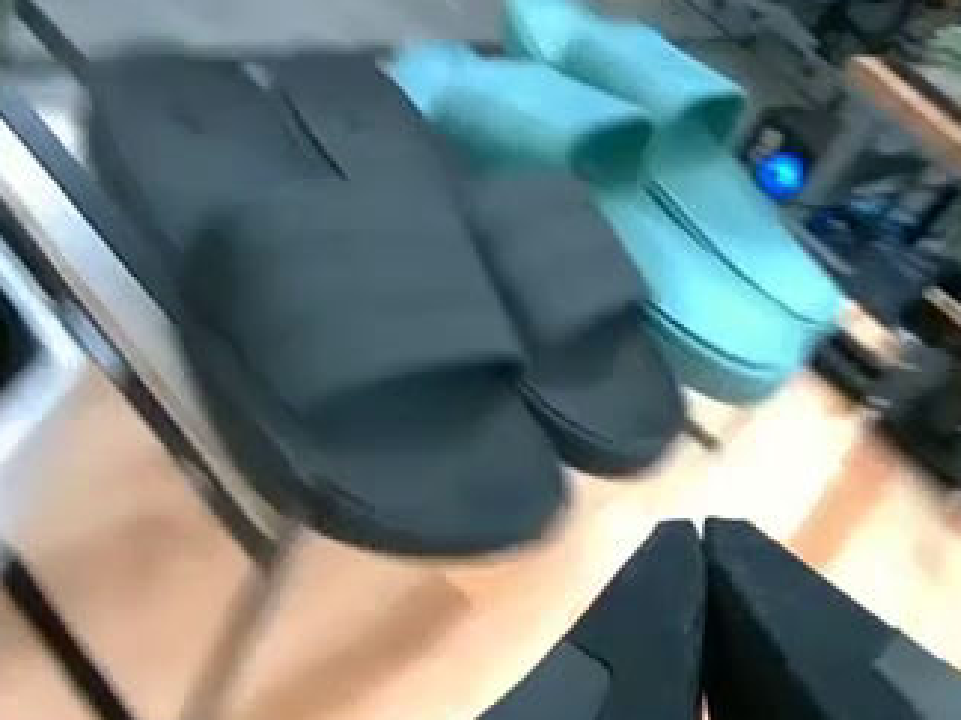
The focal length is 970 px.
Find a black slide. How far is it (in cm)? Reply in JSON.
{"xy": [358, 355], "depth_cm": 28.5}
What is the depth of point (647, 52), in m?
0.537
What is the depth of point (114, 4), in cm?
227.8
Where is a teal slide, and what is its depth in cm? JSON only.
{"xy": [531, 120], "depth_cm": 43.0}
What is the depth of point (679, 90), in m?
0.511
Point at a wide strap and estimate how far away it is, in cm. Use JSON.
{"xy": [548, 245], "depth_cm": 36.6}
